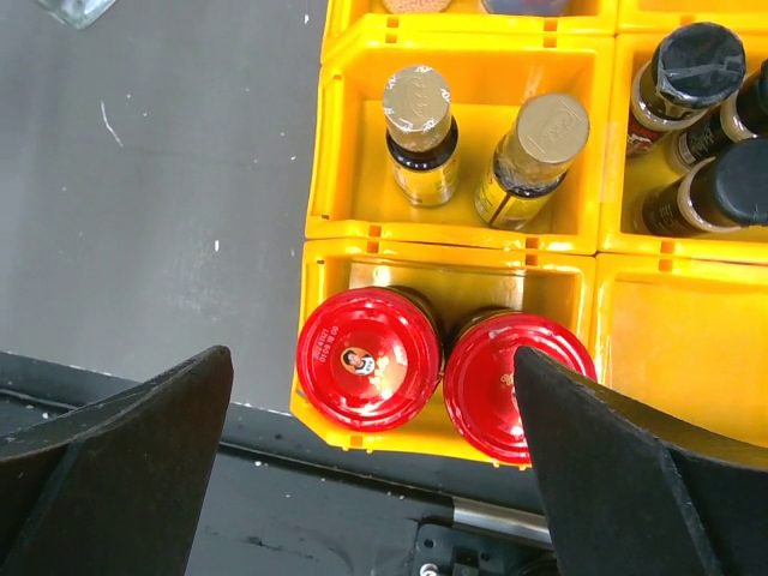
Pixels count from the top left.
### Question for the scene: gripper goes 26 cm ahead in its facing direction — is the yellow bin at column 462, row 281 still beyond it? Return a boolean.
false

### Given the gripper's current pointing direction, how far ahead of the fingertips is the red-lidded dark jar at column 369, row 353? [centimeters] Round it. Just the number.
3

